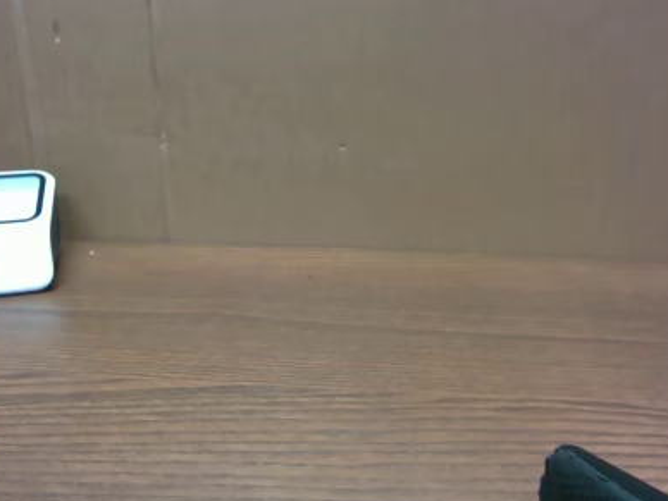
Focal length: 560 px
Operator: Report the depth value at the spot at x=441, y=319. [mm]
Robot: It's about 507 mm away.
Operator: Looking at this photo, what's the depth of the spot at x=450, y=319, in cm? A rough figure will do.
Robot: Close to 51 cm.
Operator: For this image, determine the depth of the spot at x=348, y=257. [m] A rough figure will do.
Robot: Somewhere near 0.62 m.
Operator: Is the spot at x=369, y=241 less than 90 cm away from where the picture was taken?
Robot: yep
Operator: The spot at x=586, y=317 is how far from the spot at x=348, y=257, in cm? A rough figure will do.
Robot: Straight line: 24 cm.
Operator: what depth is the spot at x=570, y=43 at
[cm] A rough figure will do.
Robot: I'd say 55 cm.
